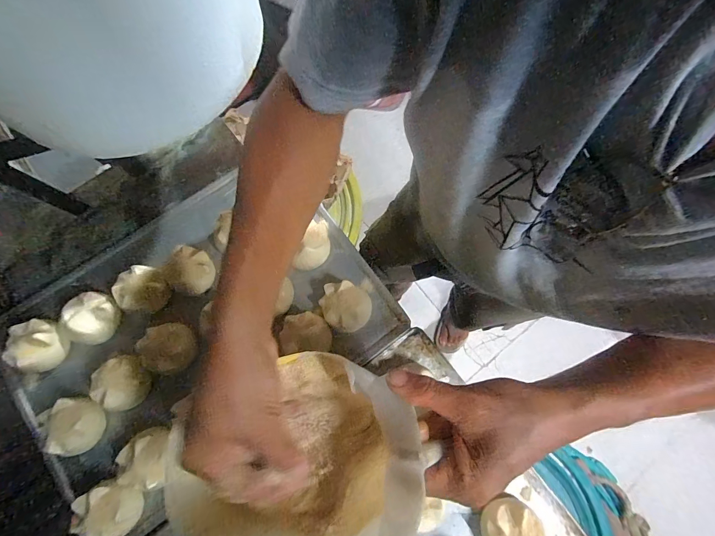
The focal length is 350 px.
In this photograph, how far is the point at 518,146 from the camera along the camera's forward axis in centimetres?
22.8

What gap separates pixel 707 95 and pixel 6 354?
0.633 meters

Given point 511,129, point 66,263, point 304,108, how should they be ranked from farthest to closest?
point 66,263 → point 304,108 → point 511,129

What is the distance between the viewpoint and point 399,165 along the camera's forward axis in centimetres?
133.9

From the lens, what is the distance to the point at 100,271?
488 mm

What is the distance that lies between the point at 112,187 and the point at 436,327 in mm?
1063

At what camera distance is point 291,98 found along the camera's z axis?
27.9 cm

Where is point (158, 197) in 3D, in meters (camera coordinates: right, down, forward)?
(-0.285, -0.101, 0.498)

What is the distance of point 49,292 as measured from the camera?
479 mm

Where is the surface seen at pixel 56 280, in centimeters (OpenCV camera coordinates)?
(-41.6, 1.7, 48.2)

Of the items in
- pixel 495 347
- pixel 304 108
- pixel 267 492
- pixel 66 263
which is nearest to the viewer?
pixel 267 492

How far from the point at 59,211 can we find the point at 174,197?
0.525 feet

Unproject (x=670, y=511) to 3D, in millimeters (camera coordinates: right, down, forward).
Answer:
(1414, 1101, 1570)

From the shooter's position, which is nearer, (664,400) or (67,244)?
(664,400)

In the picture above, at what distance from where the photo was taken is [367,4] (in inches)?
7.73

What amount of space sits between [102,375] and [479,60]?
491mm

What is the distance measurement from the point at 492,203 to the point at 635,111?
12.1 cm

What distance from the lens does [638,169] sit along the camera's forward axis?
0.627 feet

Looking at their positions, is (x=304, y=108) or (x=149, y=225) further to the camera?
(x=149, y=225)

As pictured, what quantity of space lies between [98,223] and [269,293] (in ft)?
1.249

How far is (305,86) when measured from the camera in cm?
26.7

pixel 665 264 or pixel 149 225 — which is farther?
pixel 149 225

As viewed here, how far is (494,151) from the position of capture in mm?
243
